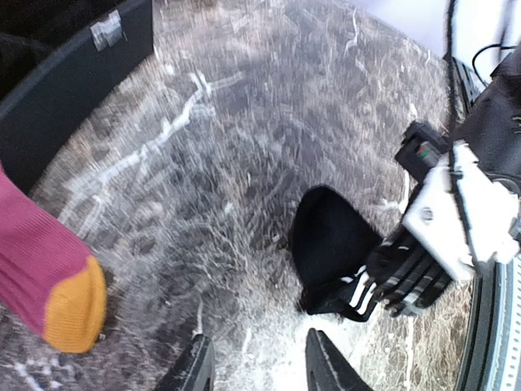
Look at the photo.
Camera view: the sock at pixel x=51, y=276 left or right of the gripper? -> left
Looking at the image, how far left or right of the fingertips is the black divided box at pixel x=67, y=50? -> left: 13.2cm
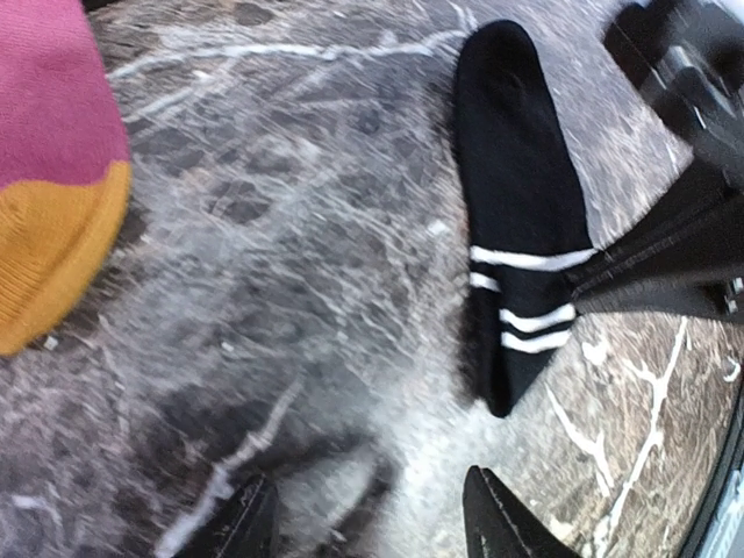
Camera view: the sock at pixel x=517, y=173 left or right of the gripper? -> right
